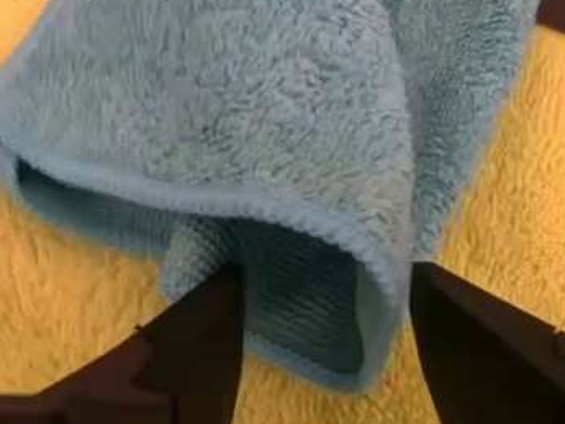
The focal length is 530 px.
farther from viewpoint the point at (272, 280) vs the point at (492, 182):
point at (492, 182)
distance camera to the point at (35, 61) (m):
0.118
distance between the point at (426, 405) and the point at (113, 81) (m):
0.104
lens-to-point at (528, 135) distance (m):
0.150
the point at (272, 280) → the point at (35, 61) length (m):
0.073
camera-to-point at (113, 81) distance (m):
0.114
d(the point at (492, 182), the point at (315, 23)) (m):
0.069
